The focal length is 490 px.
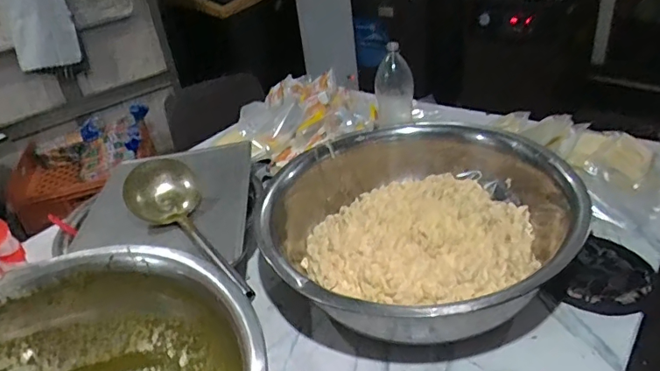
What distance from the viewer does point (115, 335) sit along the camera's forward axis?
0.830 metres

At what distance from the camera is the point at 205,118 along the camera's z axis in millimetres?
1654

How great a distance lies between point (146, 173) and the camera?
3.159 feet

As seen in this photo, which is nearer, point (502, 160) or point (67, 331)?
point (67, 331)

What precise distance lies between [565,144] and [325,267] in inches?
23.20

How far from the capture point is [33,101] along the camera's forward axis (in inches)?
93.09

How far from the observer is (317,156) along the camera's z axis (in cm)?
99.8

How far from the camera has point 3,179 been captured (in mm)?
2203

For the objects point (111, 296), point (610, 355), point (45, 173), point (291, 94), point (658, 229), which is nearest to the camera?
point (610, 355)

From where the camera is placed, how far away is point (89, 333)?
827 millimetres

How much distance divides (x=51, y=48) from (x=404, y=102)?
1895 millimetres

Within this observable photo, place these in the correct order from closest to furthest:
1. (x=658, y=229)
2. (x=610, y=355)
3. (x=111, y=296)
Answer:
1. (x=610, y=355)
2. (x=111, y=296)
3. (x=658, y=229)

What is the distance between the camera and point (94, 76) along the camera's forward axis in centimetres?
257.6

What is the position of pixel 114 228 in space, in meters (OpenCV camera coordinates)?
(-0.428, 0.086, 0.973)

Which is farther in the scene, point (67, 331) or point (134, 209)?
point (134, 209)

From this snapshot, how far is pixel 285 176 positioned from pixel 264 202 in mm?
67

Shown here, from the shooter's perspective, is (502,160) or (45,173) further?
(45,173)

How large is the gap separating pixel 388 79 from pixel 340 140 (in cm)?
18.7

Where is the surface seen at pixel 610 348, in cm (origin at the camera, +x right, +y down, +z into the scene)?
(43.1, 25.1, 75.3)

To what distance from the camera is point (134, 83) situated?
8.344 feet

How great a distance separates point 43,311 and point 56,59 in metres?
1.861

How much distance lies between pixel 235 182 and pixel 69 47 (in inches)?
68.94

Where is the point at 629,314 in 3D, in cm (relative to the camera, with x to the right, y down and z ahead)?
(48.1, 20.7, 78.6)
